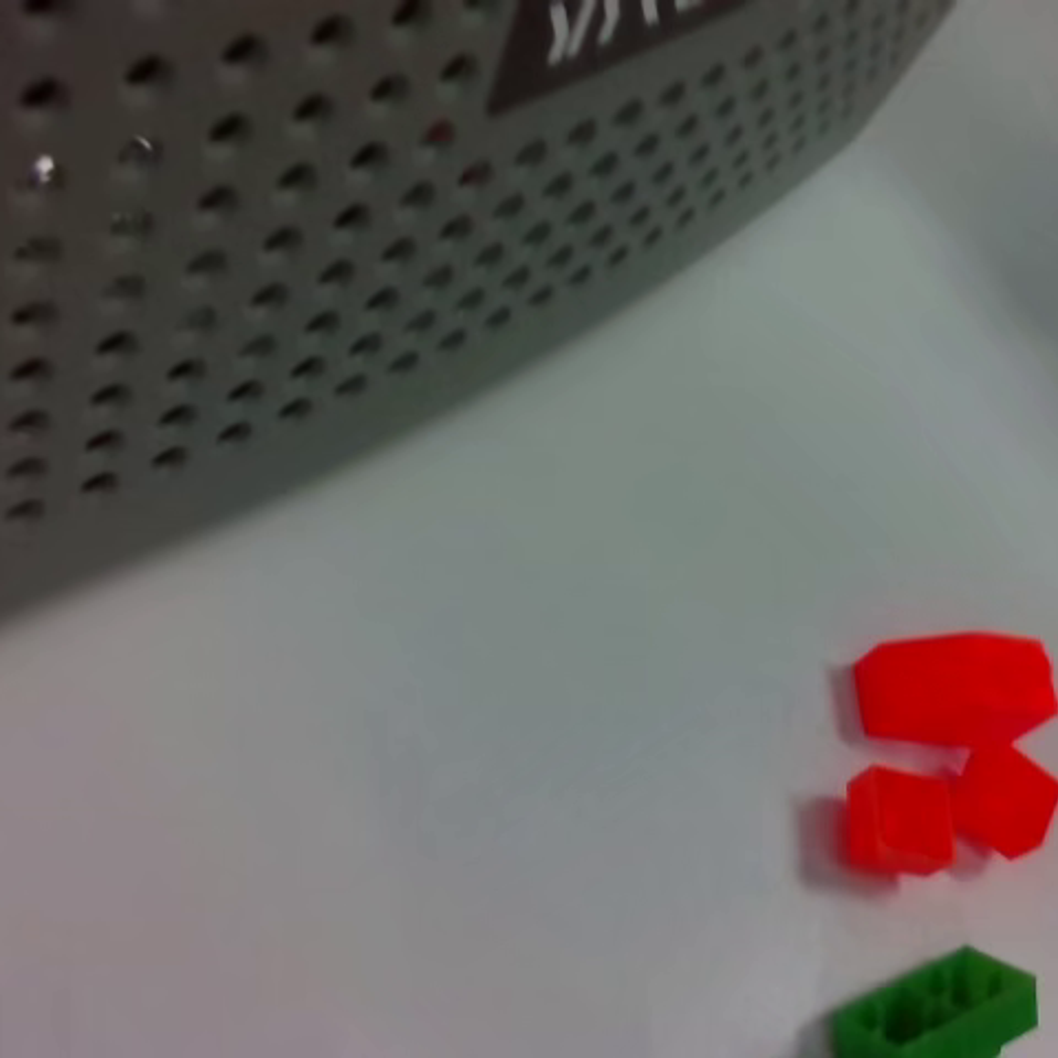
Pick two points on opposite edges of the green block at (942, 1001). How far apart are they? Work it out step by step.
Real size ≈ 3.0 cm
Edges: (854, 1001), (1034, 1001)
Apparent size = 1034 - 854 = 180 px
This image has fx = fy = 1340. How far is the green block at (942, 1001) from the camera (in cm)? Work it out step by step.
Distance = focal length * real size / apparent size = 1340 * 3.0 / 180 = 22.3 cm
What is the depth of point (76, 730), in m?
0.202
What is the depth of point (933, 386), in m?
0.314
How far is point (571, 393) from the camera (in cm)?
27.3
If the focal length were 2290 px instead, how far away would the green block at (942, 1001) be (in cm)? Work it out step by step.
Distance = focal length * real size / apparent size = 2290 * 3.0 / 180 = 38.2 cm
